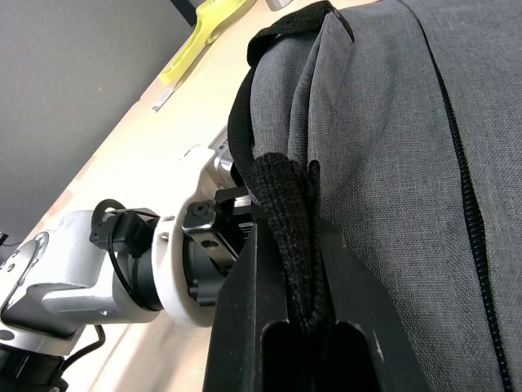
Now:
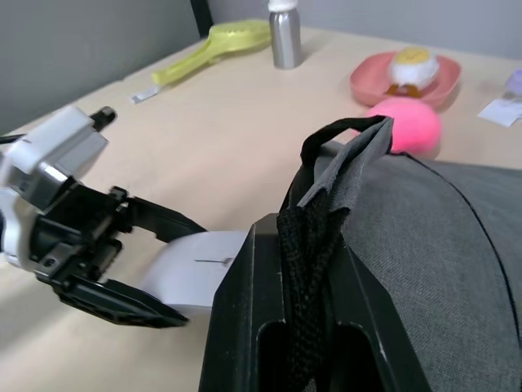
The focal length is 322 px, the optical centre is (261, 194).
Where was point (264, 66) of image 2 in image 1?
[261, 17]
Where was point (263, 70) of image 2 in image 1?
[261, 21]
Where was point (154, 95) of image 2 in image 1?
[170, 97]
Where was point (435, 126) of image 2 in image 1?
out of view
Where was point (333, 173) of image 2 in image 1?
on the gripper
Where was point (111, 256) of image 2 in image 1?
hidden
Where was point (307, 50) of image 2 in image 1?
out of view
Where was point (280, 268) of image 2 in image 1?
on the gripper
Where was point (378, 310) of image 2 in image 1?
on the gripper
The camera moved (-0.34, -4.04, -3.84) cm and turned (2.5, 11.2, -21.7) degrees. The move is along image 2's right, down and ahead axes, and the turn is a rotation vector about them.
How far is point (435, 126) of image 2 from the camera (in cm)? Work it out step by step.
In image 1: out of view, so can't triangulate
Depth by eye ≈ 34.2 cm
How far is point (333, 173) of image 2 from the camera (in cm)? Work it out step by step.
In image 1: it moves with the camera, so can't triangulate
Depth by eye ≈ 8.6 cm
